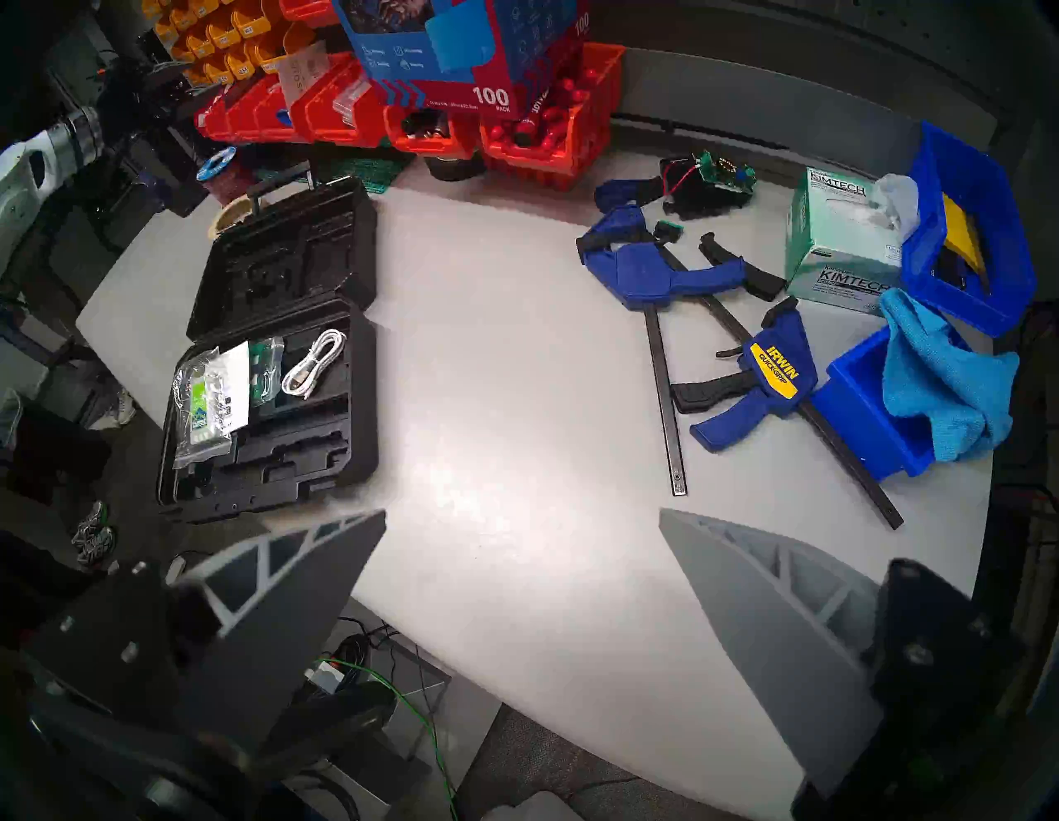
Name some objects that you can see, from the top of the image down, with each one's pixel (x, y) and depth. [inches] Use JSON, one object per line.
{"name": "orange plastic bin", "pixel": [242, 67], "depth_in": 21.9}
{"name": "orange plastic bin", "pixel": [214, 67], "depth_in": 23.1}
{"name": "red plastic bin", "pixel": [314, 115], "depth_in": 19.2}
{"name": "red plastic bin", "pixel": [212, 121], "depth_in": 23.6}
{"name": "red plastic bin", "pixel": [588, 135], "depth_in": 15.6}
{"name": "red plastic bin", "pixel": [463, 142], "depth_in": 16.7}
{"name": "Kimtech wipes box", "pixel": [842, 250], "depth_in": 12.7}
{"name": "black plastic tool case", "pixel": [302, 266], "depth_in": 20.9}
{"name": "clear plastic bag", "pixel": [265, 355], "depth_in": 17.7}
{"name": "white coiled cable", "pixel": [300, 381], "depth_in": 17.0}
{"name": "clear plastic bag", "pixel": [198, 390], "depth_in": 17.3}
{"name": "blue plastic bin", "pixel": [886, 444], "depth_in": 10.4}

